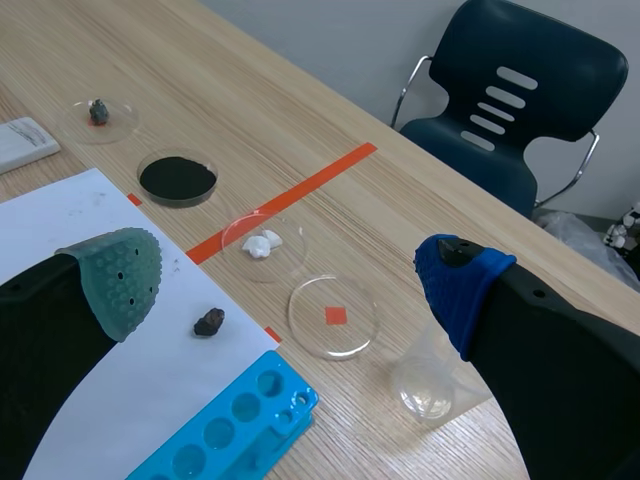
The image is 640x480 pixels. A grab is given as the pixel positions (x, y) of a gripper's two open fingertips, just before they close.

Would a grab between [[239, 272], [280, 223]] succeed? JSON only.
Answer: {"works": true}

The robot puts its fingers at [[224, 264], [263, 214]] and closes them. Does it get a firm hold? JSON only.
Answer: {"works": false, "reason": "slips"}

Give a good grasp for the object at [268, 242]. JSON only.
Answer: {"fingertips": [[243, 235], [280, 257]]}

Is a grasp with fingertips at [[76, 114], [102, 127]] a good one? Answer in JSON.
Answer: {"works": false, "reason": "slips"}

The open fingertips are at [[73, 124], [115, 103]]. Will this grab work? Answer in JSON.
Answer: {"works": true}

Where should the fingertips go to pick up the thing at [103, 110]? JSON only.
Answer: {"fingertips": [[81, 117], [117, 114]]}

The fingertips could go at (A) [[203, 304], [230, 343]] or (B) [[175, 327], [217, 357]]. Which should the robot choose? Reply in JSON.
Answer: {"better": "A", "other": "misses"}

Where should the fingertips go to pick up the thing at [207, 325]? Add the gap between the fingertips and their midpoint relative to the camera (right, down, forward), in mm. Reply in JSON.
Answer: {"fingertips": [[198, 311], [224, 342]], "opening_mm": 39, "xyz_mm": [-104, 80, 353]}

